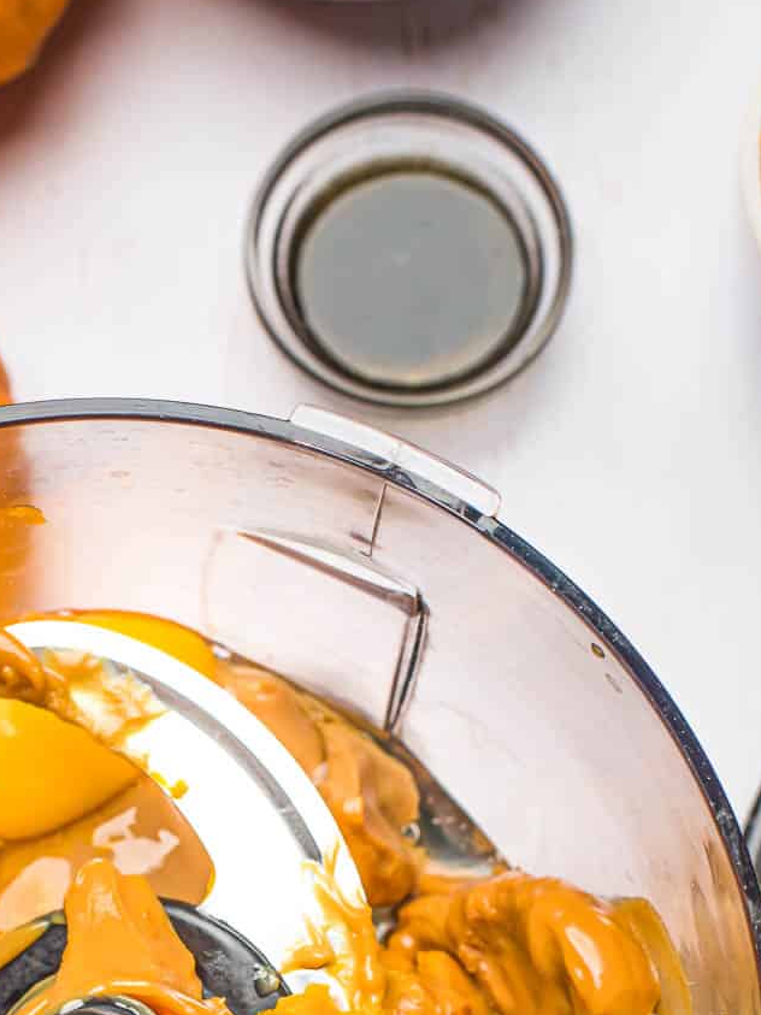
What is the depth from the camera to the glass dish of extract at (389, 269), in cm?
68.1
